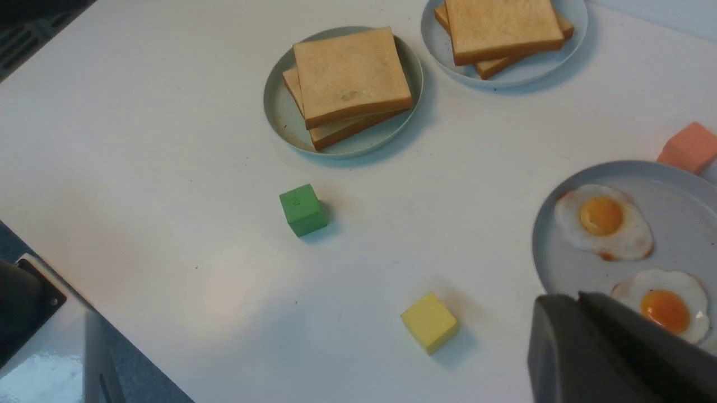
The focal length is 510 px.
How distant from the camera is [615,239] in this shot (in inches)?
18.22

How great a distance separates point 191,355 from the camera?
487 millimetres

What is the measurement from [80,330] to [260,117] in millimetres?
300

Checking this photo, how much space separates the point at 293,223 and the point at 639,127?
36.6 cm

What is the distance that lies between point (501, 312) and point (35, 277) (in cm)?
46.6

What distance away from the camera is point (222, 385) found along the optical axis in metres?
0.469

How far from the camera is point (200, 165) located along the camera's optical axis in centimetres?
59.2

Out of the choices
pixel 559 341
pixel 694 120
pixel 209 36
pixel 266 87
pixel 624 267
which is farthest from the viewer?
pixel 209 36

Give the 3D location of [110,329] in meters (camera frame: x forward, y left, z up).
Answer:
(0.541, 0.274, -0.127)

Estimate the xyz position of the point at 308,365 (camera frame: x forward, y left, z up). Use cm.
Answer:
(46.4, 5.5, -14.2)

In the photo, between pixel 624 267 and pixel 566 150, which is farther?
pixel 566 150

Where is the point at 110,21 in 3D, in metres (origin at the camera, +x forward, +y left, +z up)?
(0.747, 0.378, 0.277)

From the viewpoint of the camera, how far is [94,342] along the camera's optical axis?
0.529 meters

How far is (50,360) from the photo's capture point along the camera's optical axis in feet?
1.684

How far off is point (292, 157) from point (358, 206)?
0.343 feet

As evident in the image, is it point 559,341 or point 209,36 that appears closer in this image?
point 559,341

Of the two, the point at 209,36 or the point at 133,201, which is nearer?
the point at 133,201

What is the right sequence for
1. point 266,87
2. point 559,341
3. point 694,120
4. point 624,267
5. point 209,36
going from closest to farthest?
point 559,341
point 624,267
point 694,120
point 266,87
point 209,36

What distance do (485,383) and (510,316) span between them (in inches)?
2.46

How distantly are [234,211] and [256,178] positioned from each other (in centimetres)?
4.6

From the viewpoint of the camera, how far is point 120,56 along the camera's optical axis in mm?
704

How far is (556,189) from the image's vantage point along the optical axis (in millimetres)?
480

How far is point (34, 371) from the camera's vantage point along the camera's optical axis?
1.674ft
